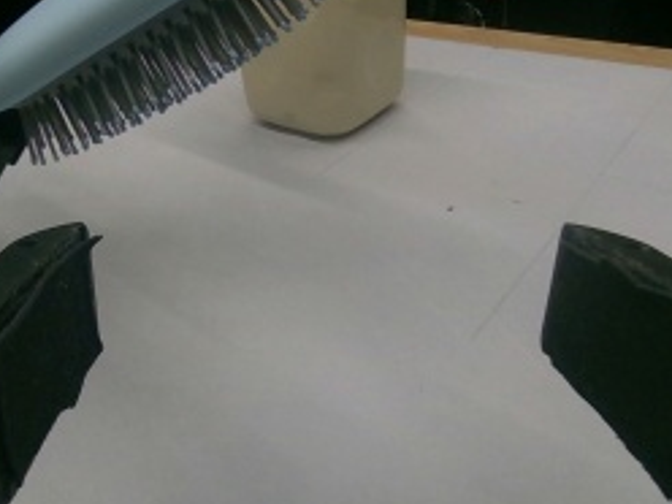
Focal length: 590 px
farther object (the hairbrush located at (147, 9) | the cup located at (329, 39)): The cup
farther object (the spot at (58, 266) | the spot at (391, 247)): The spot at (391, 247)
farther object (the spot at (483, 321) | the spot at (475, 196)): The spot at (475, 196)
farther object (the spot at (380, 172) | the spot at (364, 296)): The spot at (380, 172)
depth of the spot at (424, 380): 20.0 cm
Distance (the hairbrush located at (147, 9), the cup located at (329, 39)): 16.4 cm
the spot at (364, 296) ↔ the spot at (483, 321) distance: 4.5 cm
the spot at (58, 266) → the spot at (475, 196) length: 23.5 cm
